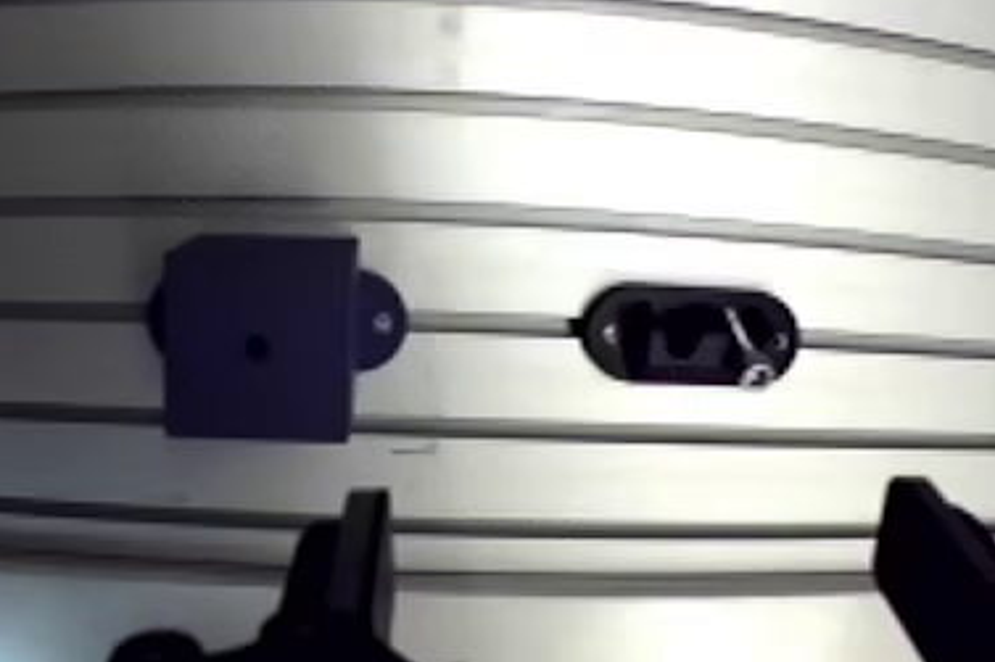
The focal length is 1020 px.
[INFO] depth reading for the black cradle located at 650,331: 44.7 cm
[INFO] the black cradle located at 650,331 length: 10.8 cm
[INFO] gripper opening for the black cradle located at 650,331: 4.5 cm
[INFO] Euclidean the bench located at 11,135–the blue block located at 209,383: 16.4 cm
